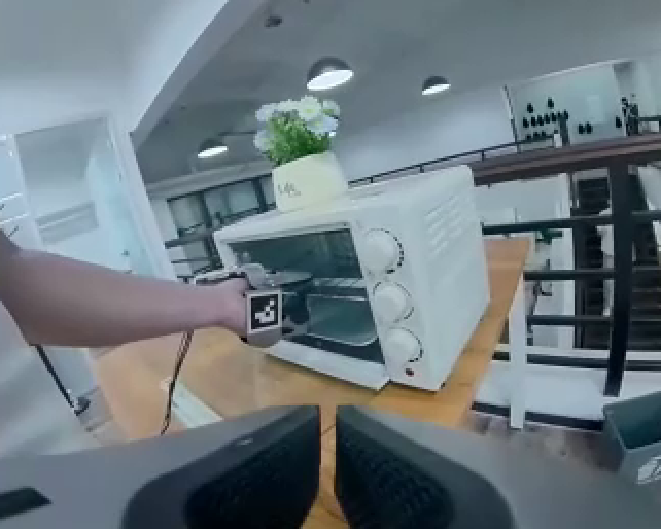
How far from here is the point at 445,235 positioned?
1.284ft

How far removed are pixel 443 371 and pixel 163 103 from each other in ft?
9.69

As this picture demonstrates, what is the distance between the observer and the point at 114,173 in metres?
2.77

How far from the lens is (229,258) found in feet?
2.02

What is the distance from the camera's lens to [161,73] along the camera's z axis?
6.569ft

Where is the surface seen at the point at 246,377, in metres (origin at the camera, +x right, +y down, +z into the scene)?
(-0.164, 0.222, 0.581)

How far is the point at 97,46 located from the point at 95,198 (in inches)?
68.97

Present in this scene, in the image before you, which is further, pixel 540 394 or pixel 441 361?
pixel 540 394

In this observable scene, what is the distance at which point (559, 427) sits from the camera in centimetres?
97.5

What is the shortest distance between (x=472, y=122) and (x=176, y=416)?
642.7cm

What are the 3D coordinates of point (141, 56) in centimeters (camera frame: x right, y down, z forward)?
(-167.6, -181.6, 217.4)

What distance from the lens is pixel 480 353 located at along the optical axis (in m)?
0.46

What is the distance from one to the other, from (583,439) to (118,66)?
4302 millimetres

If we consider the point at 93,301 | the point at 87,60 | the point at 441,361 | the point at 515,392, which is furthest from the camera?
the point at 87,60

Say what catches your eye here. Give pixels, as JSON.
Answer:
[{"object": "oven", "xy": [357, 274]}]

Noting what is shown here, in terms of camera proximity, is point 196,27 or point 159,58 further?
point 159,58

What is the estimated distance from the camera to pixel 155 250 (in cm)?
290.3

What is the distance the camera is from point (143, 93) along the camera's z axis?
7.596 feet
